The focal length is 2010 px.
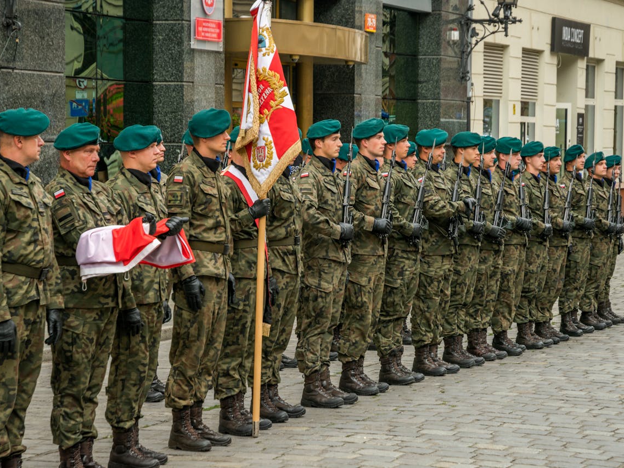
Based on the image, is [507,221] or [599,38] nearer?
[507,221]

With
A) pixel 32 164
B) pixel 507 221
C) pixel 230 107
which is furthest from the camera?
pixel 230 107

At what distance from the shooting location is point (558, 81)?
49594mm

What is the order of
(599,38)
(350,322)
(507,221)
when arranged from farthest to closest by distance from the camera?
(599,38) → (507,221) → (350,322)

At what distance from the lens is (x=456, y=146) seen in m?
18.4

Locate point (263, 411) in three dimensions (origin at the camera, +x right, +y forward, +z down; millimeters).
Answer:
(-331, 13665, 1203)

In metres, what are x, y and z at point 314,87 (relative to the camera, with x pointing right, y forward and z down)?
(0.04, 34.97, -2.54)

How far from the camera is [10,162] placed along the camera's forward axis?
10.3m

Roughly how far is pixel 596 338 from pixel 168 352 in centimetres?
462

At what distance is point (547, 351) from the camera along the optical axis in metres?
19.6

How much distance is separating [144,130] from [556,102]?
1460 inches

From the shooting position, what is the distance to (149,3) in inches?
1100

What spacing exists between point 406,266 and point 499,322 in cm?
293

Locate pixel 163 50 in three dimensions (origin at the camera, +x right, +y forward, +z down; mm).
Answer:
(-2045, 27793, -2537)

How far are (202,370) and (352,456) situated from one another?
116 centimetres

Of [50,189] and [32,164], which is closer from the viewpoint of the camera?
[50,189]

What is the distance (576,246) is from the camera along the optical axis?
71.6 ft

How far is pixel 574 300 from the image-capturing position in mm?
21729

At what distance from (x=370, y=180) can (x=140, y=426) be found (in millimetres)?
3307

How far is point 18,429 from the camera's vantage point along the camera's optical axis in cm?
1023

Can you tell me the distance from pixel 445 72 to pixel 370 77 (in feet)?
14.3

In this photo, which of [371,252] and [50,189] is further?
[371,252]

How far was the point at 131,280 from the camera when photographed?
11.4m
